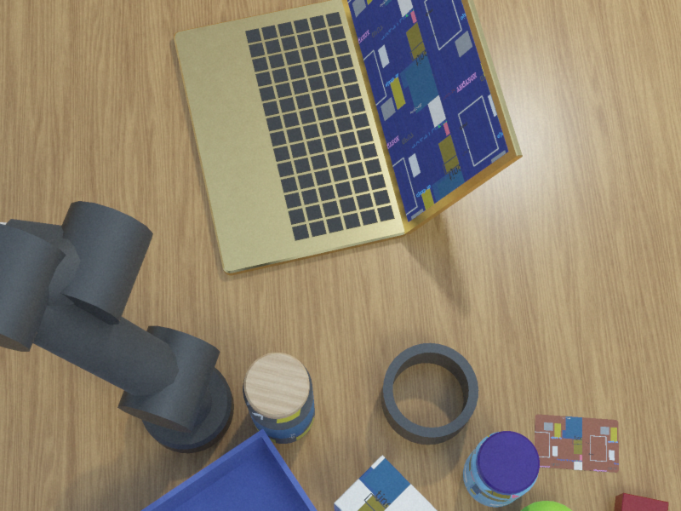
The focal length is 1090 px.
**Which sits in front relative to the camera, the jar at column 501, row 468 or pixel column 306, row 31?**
The jar at column 501, row 468

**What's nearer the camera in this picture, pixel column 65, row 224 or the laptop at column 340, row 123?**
Pixel column 65, row 224

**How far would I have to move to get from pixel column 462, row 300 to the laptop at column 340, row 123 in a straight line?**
Approximately 0.240 m

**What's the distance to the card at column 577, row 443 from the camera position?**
Approximately 1.115 m

